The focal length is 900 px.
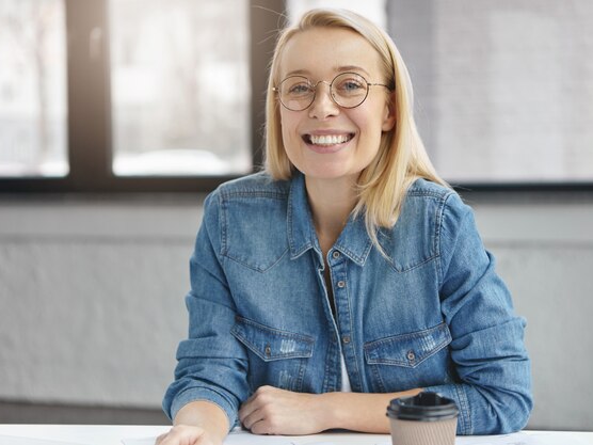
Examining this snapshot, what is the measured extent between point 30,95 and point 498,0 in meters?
2.07

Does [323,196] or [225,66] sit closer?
[323,196]

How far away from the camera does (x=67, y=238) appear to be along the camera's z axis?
3.88m

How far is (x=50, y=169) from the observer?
3.98m

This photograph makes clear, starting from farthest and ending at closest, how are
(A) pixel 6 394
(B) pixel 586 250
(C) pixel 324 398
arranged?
1. (A) pixel 6 394
2. (B) pixel 586 250
3. (C) pixel 324 398

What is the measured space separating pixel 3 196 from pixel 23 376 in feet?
2.60

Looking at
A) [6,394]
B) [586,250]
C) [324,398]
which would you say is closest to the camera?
[324,398]

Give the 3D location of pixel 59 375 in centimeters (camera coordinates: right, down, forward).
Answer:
(-103, 66, 392)

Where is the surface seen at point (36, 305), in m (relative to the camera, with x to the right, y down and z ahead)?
(-1.13, 0.36, 3.92)

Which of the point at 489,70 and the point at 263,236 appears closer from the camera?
the point at 263,236

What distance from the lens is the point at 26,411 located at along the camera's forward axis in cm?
387

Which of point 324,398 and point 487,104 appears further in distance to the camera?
point 487,104

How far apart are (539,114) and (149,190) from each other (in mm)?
1626

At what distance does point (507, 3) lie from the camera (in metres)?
3.43

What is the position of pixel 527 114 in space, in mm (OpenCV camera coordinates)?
(894, -417, 3461)

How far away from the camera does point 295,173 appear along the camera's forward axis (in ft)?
5.48

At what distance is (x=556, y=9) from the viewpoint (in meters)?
3.39

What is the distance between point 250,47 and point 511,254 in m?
1.35

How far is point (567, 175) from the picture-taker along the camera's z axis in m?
3.45

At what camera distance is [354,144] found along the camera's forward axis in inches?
60.6

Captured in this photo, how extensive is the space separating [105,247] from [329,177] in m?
2.44

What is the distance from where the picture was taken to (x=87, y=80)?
3.88 meters

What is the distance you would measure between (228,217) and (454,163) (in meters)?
2.05
